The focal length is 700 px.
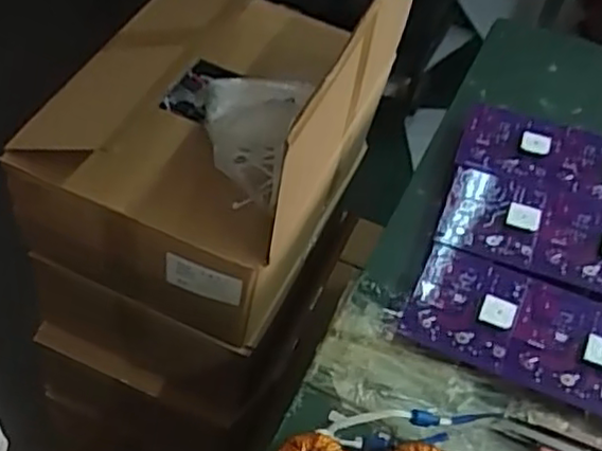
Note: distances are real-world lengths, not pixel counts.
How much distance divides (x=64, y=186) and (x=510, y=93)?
59.6cm

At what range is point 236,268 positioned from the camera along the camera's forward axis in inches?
28.45

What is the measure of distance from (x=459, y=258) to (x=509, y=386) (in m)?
0.153

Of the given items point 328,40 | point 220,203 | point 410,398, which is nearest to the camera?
point 410,398

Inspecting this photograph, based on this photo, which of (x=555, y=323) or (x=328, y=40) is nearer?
(x=555, y=323)

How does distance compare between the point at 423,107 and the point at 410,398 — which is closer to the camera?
the point at 410,398

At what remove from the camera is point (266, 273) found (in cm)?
73.6

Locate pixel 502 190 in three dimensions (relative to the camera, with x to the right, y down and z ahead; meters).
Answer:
(0.222, -0.034, 0.849)

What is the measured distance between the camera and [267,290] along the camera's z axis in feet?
2.500

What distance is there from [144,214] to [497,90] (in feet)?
1.713

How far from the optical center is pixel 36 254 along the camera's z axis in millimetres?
863

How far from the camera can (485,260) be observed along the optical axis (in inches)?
30.62

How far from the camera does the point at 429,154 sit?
3.050 feet

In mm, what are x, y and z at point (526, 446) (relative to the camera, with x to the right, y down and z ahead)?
(202, 203, 652)

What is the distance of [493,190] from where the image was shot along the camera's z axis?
0.847m

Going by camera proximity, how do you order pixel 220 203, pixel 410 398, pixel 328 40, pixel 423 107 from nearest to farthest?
1. pixel 410 398
2. pixel 220 203
3. pixel 328 40
4. pixel 423 107

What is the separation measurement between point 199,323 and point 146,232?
0.489ft

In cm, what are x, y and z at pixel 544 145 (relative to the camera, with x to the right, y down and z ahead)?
(28.0, -8.8, 90.3)

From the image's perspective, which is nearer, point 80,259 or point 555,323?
point 555,323

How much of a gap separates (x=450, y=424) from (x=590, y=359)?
0.511 ft

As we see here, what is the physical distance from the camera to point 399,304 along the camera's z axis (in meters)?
0.744

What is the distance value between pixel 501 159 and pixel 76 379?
27.16 inches

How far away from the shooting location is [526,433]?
0.657 metres
